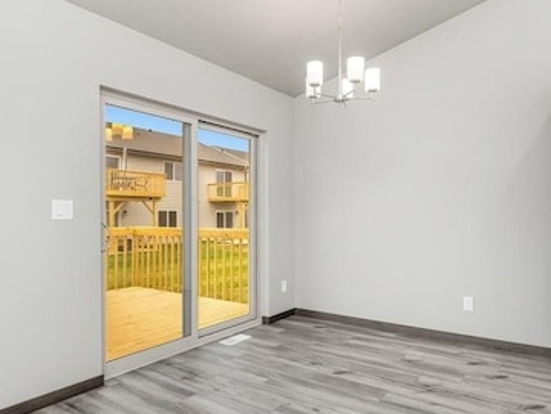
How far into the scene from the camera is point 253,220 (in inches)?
178

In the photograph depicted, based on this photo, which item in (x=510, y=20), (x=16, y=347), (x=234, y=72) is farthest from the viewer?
(x=234, y=72)

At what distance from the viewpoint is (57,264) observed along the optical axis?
275cm

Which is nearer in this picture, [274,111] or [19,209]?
[19,209]

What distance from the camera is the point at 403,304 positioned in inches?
157

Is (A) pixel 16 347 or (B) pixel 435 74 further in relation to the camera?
(B) pixel 435 74

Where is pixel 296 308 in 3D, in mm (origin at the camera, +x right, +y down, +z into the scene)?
(262, 1215, 4827)

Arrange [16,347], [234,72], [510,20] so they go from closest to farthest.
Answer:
[16,347] → [510,20] → [234,72]

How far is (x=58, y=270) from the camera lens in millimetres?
2762

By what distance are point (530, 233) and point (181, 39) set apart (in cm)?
333

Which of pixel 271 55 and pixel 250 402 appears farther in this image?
pixel 271 55

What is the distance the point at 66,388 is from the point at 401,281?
2954 millimetres

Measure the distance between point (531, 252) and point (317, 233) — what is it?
2.13 metres

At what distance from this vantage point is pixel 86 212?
9.59 feet

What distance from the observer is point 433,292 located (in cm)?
381

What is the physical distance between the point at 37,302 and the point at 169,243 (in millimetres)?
1425

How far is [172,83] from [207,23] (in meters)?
0.56

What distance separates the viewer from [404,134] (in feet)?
13.1

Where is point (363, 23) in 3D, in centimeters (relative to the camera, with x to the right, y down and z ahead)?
(79, -162, 362)

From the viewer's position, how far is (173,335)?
12.3ft

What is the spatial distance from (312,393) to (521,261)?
6.92ft

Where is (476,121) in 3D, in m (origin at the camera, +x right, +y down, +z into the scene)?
(1.81, -0.76, 3.57)

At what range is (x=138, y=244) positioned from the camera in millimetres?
4103
